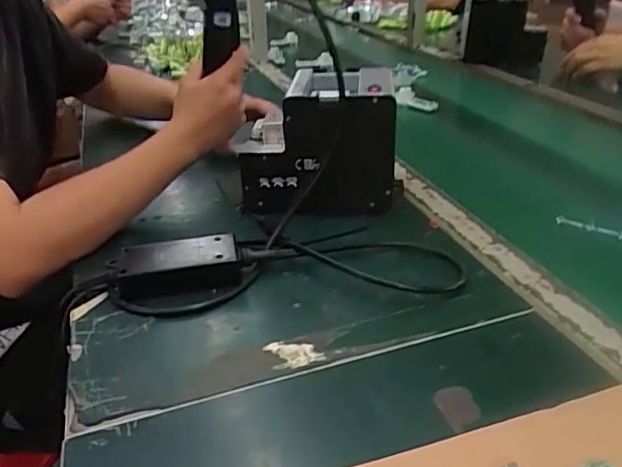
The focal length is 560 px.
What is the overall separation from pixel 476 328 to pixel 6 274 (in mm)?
461

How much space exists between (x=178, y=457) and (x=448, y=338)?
23.6 cm

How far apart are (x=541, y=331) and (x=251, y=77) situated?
0.932 m

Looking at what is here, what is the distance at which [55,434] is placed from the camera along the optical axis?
72.4cm

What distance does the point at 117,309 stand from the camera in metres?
0.519

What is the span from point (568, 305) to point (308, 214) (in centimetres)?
30.5

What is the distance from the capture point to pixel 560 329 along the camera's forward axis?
0.480 metres

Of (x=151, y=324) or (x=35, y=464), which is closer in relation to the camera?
(x=151, y=324)

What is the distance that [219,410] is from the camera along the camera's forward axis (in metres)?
0.422

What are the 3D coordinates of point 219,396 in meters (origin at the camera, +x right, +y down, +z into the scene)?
(-0.070, 0.124, 0.427)

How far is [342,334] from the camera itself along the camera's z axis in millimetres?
484

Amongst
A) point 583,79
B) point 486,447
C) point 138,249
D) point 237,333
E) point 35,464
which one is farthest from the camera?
point 583,79

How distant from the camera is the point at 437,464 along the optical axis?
35.9 centimetres

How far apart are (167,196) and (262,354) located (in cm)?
32.6

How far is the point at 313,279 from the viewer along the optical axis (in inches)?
22.12

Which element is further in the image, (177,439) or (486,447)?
(177,439)

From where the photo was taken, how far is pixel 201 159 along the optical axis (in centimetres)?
74.9

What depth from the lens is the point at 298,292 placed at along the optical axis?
0.540 m

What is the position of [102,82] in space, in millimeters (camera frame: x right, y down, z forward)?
(-342, -248, 917)

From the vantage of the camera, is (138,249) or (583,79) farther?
(583,79)

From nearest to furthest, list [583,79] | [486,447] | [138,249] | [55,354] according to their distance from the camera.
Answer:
[486,447]
[138,249]
[55,354]
[583,79]

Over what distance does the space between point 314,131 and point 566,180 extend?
93.8 cm

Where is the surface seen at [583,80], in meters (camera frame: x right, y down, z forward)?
(0.580, -0.324, 1.187)
